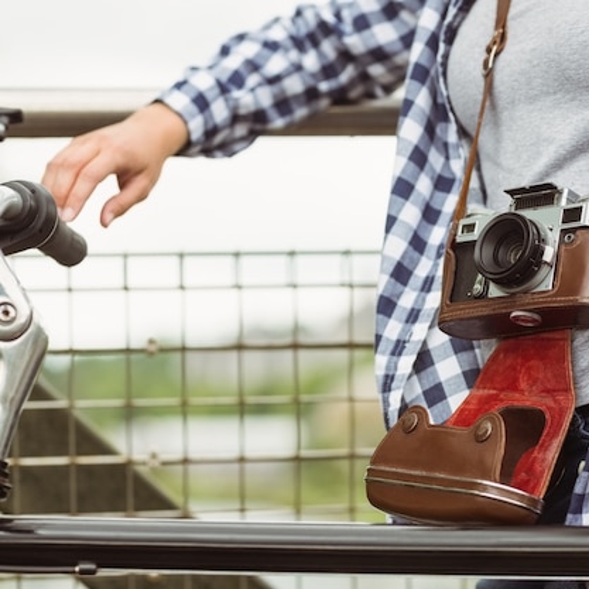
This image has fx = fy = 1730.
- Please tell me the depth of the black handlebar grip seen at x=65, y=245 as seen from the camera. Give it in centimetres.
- The depth is 134.5 centimetres.
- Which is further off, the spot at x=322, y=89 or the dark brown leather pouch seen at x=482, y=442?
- That's the spot at x=322, y=89.
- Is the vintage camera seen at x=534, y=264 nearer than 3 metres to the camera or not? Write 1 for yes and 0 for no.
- 1
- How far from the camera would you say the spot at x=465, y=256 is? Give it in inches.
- About 54.4 inches.
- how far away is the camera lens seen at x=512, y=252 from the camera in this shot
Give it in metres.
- Roughly 1.333 metres.
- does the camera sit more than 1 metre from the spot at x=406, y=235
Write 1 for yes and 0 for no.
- 1
